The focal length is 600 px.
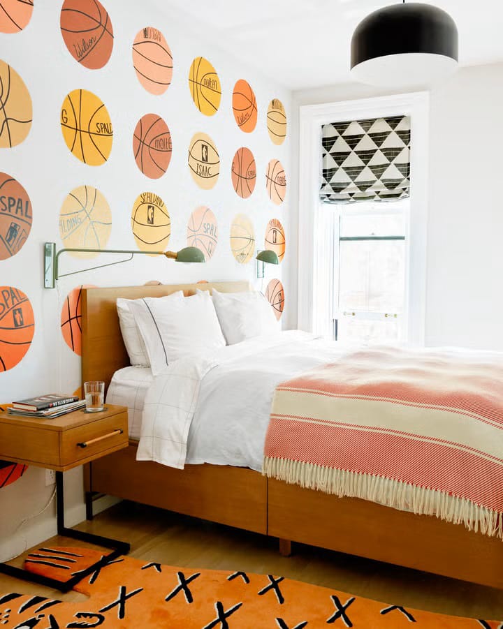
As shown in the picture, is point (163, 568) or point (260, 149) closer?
point (163, 568)

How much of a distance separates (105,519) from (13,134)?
5.80ft

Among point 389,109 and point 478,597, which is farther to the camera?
point 389,109

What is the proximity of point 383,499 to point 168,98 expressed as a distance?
2.45m

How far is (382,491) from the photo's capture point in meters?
2.12

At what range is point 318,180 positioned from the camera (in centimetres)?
489

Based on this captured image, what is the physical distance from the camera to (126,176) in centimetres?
308

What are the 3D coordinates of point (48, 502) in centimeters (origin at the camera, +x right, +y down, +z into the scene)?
(-89, 83, 265)

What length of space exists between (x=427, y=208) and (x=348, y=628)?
324cm

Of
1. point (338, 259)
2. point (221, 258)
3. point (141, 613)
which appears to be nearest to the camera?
point (141, 613)

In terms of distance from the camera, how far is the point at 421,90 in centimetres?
439

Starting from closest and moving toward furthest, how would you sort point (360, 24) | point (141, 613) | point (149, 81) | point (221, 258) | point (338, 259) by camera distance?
point (141, 613) < point (360, 24) < point (149, 81) < point (221, 258) < point (338, 259)

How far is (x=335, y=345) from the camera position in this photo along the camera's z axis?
3447mm

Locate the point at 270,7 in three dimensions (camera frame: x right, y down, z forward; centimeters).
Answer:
(11, -170, 334)

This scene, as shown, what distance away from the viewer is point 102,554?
7.98ft

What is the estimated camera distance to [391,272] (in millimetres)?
4770

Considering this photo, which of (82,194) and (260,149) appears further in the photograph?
(260,149)

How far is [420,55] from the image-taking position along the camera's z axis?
2326 millimetres

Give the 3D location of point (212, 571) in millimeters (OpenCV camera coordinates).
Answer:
(-151, 984, 2305)

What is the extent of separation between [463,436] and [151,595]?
122 cm

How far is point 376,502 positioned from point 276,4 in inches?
105

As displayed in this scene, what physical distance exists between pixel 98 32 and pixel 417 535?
2603 mm

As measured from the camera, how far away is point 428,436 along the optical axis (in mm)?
2070
